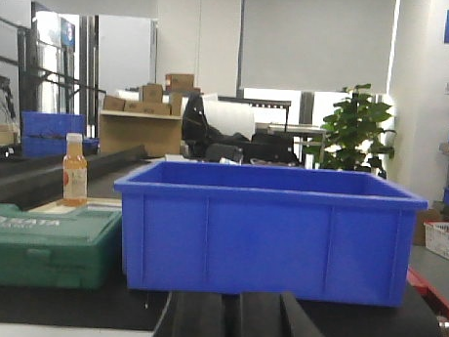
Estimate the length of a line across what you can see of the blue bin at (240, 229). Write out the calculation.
True size ≈ 44.1 cm
Edges: (123, 221), (410, 241)
Apparent size = √((410 − 123)² + (241 − 221)²) = 288 px
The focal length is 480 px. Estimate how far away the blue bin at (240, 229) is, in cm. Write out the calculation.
Distance from the camera = focal length × true size ÷ apparent size = 480 × 44.1 ÷ 288 = 73.5 cm
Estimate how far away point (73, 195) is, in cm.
133.3
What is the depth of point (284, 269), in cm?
75.6
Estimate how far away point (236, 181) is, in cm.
106.1
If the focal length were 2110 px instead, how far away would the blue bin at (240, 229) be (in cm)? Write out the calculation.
Distance from the camera = focal length × true size ÷ apparent size = 2110 × 44.1 ÷ 288 = 323.1 cm
